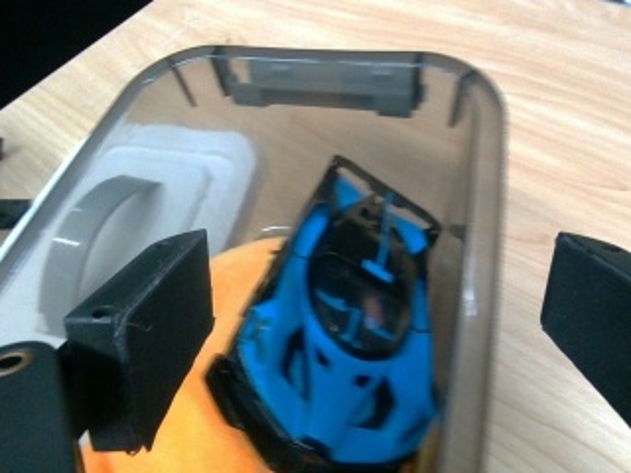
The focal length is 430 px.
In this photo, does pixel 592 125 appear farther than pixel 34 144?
No

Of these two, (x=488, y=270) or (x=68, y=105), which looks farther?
(x=68, y=105)

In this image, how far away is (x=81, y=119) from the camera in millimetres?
404

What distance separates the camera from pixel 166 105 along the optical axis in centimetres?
21.4

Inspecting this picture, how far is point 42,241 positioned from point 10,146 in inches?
11.95

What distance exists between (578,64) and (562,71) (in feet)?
0.05

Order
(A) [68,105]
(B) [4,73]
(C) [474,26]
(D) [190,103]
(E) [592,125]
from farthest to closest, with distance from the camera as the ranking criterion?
(B) [4,73]
(A) [68,105]
(C) [474,26]
(E) [592,125]
(D) [190,103]

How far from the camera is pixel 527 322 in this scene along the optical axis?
0.23 meters

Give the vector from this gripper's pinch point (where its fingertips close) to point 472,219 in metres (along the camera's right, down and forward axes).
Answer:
(0.035, -0.012, 0.019)

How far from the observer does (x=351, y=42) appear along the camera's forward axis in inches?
15.44

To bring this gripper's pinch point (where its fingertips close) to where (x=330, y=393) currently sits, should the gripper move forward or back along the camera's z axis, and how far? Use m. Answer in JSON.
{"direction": "forward", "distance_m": 0.027}

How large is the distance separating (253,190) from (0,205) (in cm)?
18.4

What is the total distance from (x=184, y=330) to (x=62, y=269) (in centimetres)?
21.8

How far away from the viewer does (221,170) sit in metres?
0.34

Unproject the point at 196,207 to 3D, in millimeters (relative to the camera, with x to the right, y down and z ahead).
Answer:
(-88, -21, 322)

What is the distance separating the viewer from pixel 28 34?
30.50 inches

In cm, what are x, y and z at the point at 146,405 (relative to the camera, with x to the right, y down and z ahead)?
(-2.6, 2.7, 6.9)

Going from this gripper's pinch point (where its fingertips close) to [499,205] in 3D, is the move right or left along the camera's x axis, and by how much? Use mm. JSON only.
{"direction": "right", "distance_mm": 45}

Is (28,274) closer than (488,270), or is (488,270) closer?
(488,270)

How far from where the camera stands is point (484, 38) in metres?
0.36

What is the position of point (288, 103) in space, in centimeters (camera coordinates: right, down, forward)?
(-1.3, -6.5, 21.1)

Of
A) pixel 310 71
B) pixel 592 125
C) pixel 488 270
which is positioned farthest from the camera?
pixel 592 125

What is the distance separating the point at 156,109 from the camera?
213mm

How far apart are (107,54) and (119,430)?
48.4 cm

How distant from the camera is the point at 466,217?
133 millimetres

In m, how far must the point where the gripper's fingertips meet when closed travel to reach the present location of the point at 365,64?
0.10

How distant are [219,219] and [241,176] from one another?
0.04 m
